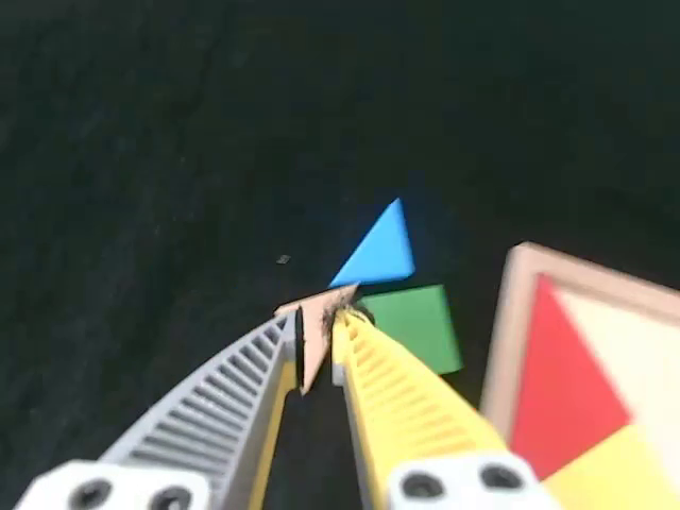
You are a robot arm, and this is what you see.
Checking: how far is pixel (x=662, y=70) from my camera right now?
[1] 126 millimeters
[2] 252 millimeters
2
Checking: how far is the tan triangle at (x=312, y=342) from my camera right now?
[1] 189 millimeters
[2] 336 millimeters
1
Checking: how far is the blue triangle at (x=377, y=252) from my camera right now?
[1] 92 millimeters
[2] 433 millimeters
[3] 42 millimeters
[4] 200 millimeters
4
